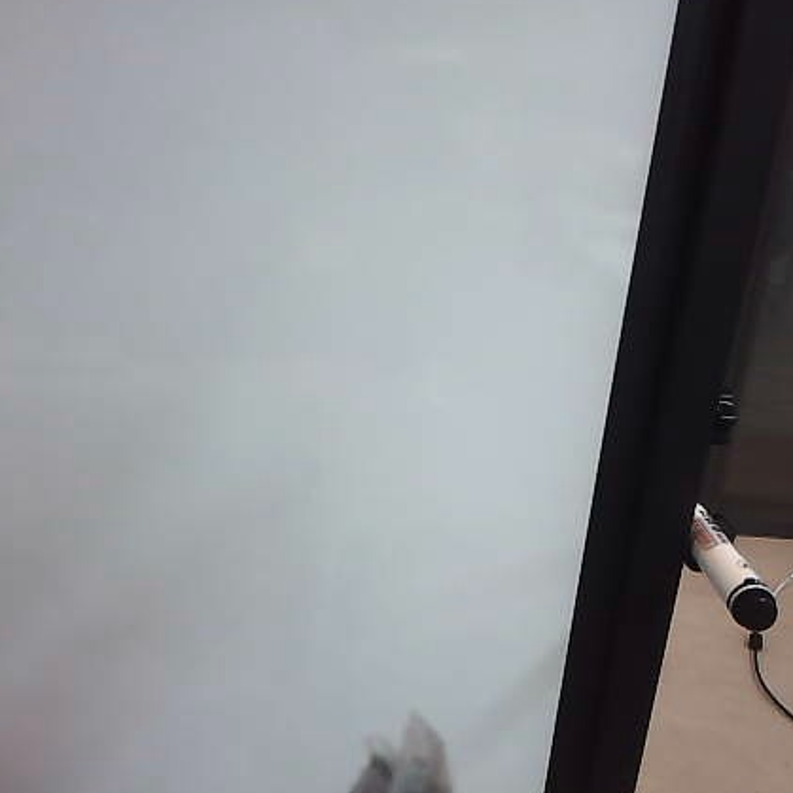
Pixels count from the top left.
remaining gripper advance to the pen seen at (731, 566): 0.173 metres.
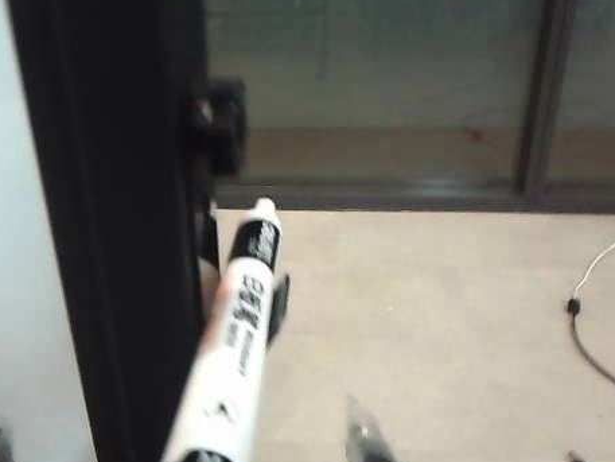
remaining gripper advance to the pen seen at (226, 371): 0.026 metres.
